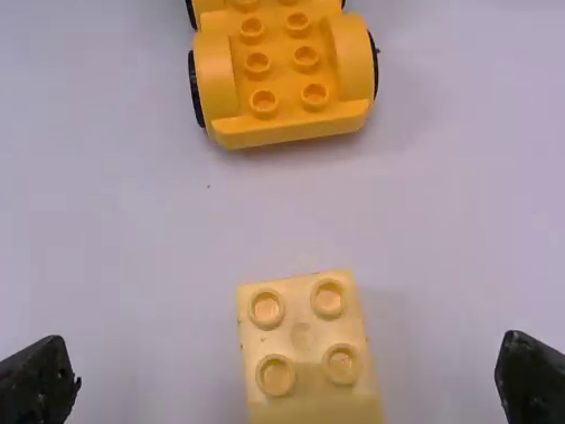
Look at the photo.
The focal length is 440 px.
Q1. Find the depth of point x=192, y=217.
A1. 14.6 cm

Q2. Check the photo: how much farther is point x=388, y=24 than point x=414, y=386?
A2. 5.6 cm

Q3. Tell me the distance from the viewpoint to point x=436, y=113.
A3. 16.0 cm

